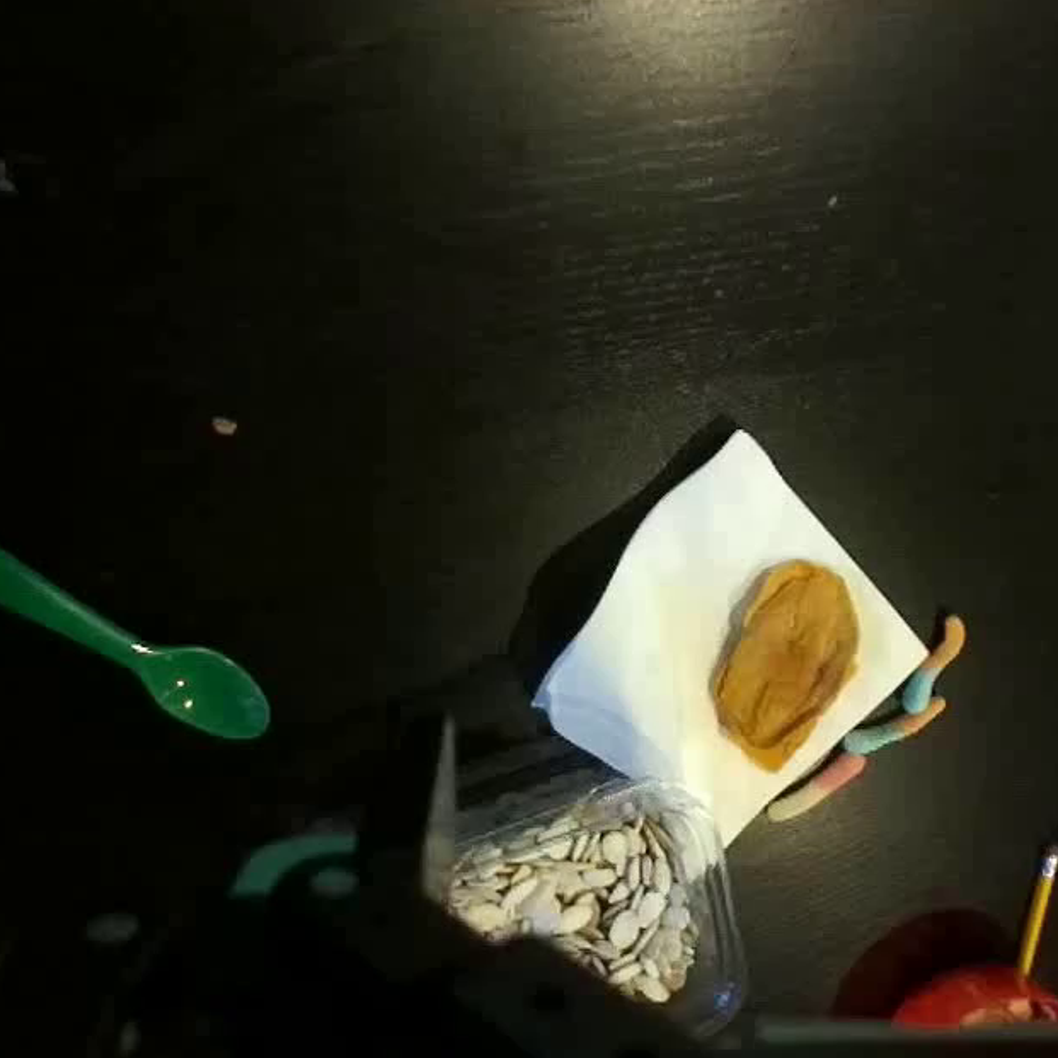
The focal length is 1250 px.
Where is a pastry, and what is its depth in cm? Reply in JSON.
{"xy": [786, 663], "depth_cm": 57.4}
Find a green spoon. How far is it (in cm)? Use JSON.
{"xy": [57, 607], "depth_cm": 48.7}
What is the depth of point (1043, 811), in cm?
67.7
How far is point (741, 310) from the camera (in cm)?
51.6
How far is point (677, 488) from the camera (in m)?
0.535
